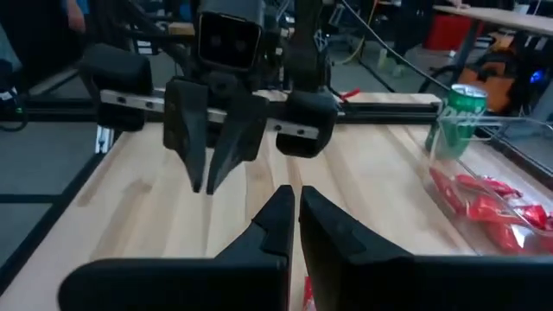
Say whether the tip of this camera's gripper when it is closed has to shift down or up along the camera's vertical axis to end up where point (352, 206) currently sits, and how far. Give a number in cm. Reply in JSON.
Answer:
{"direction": "down", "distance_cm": 5.6}

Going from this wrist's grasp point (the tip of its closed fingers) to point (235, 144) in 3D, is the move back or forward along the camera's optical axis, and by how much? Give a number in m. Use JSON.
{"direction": "forward", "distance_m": 0.076}

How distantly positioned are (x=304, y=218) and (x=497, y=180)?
46.2 centimetres

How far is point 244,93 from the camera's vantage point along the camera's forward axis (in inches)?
7.93

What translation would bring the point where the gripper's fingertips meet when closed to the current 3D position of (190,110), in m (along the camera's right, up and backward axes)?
(-0.068, 0.048, -0.081)

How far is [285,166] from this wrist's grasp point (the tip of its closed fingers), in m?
0.36

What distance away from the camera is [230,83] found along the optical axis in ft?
0.72

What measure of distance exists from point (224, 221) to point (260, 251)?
12.28 inches

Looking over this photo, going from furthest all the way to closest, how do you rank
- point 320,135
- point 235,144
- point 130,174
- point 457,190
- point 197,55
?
point 130,174, point 457,190, point 320,135, point 197,55, point 235,144

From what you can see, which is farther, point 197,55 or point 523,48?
point 523,48

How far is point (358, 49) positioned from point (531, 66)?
224.7 centimetres

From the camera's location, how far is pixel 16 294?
26.8cm

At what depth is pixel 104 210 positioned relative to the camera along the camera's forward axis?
0.36 meters

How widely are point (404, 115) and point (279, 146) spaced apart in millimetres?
474

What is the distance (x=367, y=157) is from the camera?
504 millimetres

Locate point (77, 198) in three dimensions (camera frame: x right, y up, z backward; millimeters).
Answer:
(-270, -60, -380)

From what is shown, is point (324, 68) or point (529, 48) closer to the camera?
point (324, 68)

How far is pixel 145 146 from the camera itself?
1.634 feet

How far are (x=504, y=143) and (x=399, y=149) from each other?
8.04 inches

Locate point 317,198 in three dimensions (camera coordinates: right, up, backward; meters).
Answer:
(0.014, -0.015, -0.093)

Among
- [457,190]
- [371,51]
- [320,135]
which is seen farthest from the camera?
[371,51]

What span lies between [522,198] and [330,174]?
0.29 metres

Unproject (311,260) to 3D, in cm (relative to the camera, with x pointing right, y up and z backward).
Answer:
(1.1, -3.3, -8.6)

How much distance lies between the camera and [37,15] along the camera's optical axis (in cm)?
285.7

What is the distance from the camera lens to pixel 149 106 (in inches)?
8.32

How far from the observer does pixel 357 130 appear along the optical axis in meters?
0.59

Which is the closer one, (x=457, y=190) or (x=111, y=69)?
(x=111, y=69)
